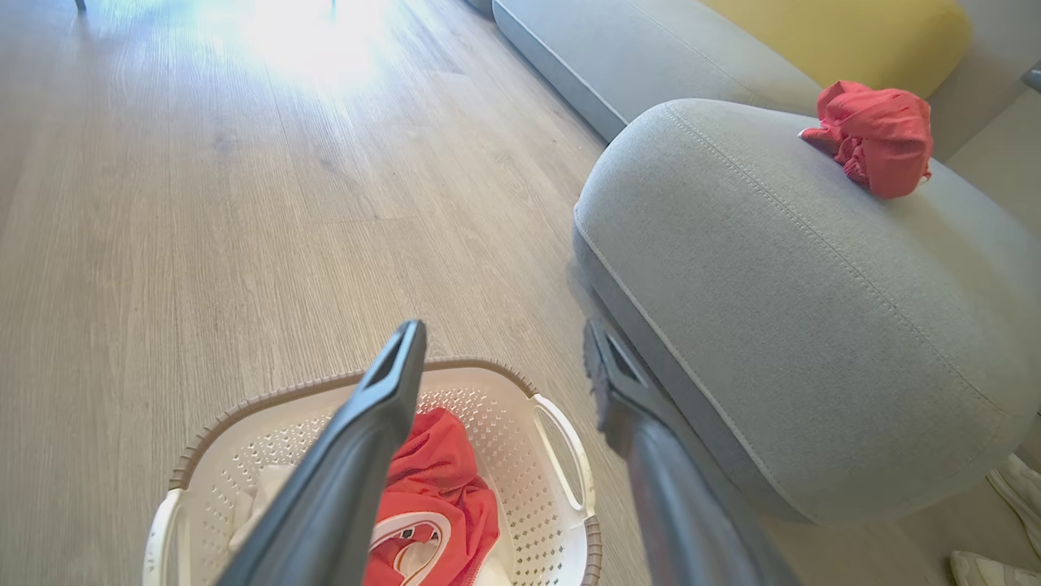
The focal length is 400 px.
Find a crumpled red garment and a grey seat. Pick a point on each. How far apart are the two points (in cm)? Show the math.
Crumpled red garment: at (878, 134), depth ≈ 42.1 cm
Grey seat: at (781, 309), depth ≈ 43.0 cm
Offset across the image ≈ 22.1 cm
Depth offset = 43.0 − 42.1 = 0.9 cm
Straight-line distance = √(offset across the image² + depth offset²) = √(22.1² + 0.9²) = 22.1 cm
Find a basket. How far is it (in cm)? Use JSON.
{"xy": [271, 402], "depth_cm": 30.9}
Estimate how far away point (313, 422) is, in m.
0.35
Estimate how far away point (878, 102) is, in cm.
42.7
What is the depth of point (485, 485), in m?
0.43
